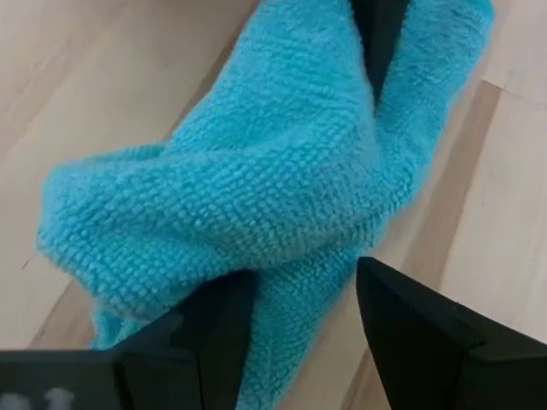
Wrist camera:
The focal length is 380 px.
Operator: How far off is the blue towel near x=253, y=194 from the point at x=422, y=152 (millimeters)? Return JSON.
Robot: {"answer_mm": 65}
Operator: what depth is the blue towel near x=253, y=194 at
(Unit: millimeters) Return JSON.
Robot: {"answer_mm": 85}
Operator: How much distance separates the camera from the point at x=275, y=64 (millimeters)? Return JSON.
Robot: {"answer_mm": 95}
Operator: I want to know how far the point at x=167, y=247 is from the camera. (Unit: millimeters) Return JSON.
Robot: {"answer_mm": 84}
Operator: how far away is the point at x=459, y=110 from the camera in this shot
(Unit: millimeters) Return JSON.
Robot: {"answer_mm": 143}
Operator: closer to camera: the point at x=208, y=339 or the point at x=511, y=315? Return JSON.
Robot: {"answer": "point at x=208, y=339"}
